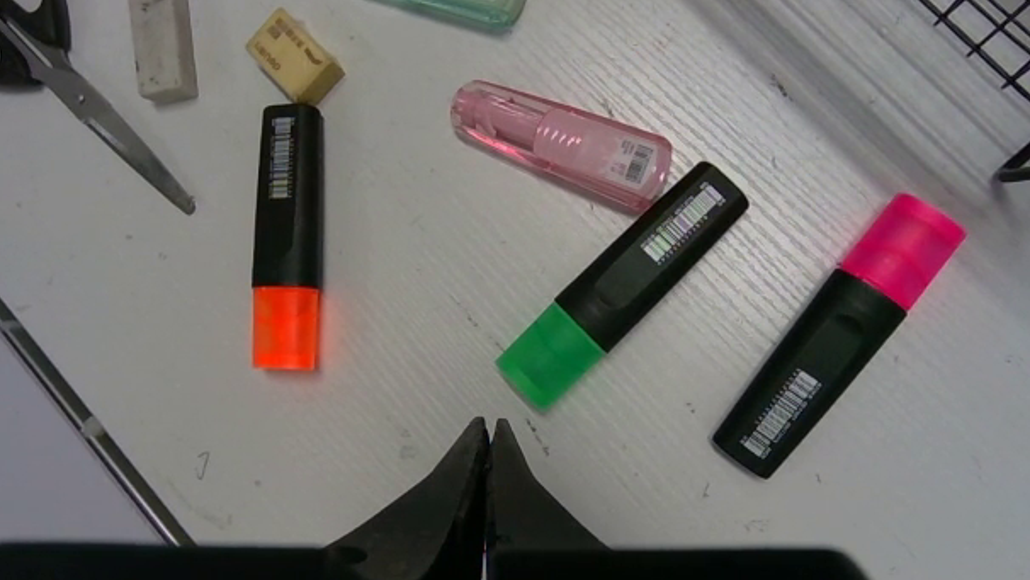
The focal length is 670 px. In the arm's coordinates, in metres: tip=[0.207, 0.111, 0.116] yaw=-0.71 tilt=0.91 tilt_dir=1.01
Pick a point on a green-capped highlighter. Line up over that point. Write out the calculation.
Green-capped highlighter: pixel (624, 283)
Spot straight below the gripper: (549, 409)
Offset right in the picture ≈ 0.027 m
Offset up in the picture ≈ 0.045 m
Picture right, in the arm's axes = (cos(yaw), sin(yaw)) = (cos(-0.71), sin(-0.71)) = (0.758, -0.652)
Picture up, in the arm's axes = (-sin(yaw), cos(yaw)) = (0.652, 0.758)
Move = offset right * picture right + offset up * picture up = 0.027 * (0.758, -0.652) + 0.045 * (0.652, 0.758) = (0.050, 0.017) m
New position = tip + move = (0.207, 0.111) + (0.050, 0.017) = (0.257, 0.128) m
Length of the move = sqrt(0.050^2 + 0.017^2) = 0.053 m
Already lined up (within 0.02 m)? 0.053 >= 0.02, so no
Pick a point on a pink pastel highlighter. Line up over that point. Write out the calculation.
Pink pastel highlighter: pixel (616, 162)
Spot straight below the gripper: (549, 409)
Offset right in the picture ≈ 0.024 m
Offset up in the picture ≈ 0.088 m
Picture right, in the arm's axes = (cos(yaw), sin(yaw)) = (cos(-0.71), sin(-0.71)) = (0.758, -0.652)
Picture up, in the arm's axes = (-sin(yaw), cos(yaw)) = (0.652, 0.758)
Move = offset right * picture right + offset up * picture up = 0.024 * (0.758, -0.652) + 0.088 * (0.652, 0.758) = (0.076, 0.051) m
New position = tip + move = (0.207, 0.111) + (0.076, 0.051) = (0.283, 0.162) m
Length of the move = sqrt(0.076^2 + 0.051^2) = 0.092 m
Already lined up (within 0.02 m)? 0.092 >= 0.02, so no
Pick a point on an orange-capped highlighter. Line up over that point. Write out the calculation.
Orange-capped highlighter: pixel (288, 252)
Spot straight below the gripper: (549, 409)
Offset right in the picture ≈ -0.102 m
Offset up in the picture ≈ 0.059 m
Picture right, in the arm's axes = (cos(yaw), sin(yaw)) = (cos(-0.71), sin(-0.71)) = (0.758, -0.652)
Picture up, in the arm's axes = (-sin(yaw), cos(yaw)) = (0.652, 0.758)
Move = offset right * picture right + offset up * picture up = -0.102 * (0.758, -0.652) + 0.059 * (0.652, 0.758) = (-0.039, 0.111) m
New position = tip + move = (0.207, 0.111) + (-0.039, 0.111) = (0.168, 0.222) m
Length of the move = sqrt((-0.039)^2 + 0.111^2) = 0.118 m
Already lined up (within 0.02 m)? 0.118 >= 0.02, so no
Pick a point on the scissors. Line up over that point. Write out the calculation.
Scissors: pixel (31, 39)
Spot straight below the gripper: (549, 409)
Offset right in the picture ≈ -0.232 m
Offset up in the picture ≈ 0.158 m
Picture right, in the arm's axes = (cos(yaw), sin(yaw)) = (cos(-0.71), sin(-0.71)) = (0.758, -0.652)
Picture up, in the arm's axes = (-sin(yaw), cos(yaw)) = (0.652, 0.758)
Move = offset right * picture right + offset up * picture up = -0.232 * (0.758, -0.652) + 0.158 * (0.652, 0.758) = (-0.073, 0.271) m
New position = tip + move = (0.207, 0.111) + (-0.073, 0.271) = (0.134, 0.382) m
Length of the move = sqrt((-0.073)^2 + 0.271^2) = 0.281 m
Already lined up (within 0.02 m)? 0.281 >= 0.02, so no
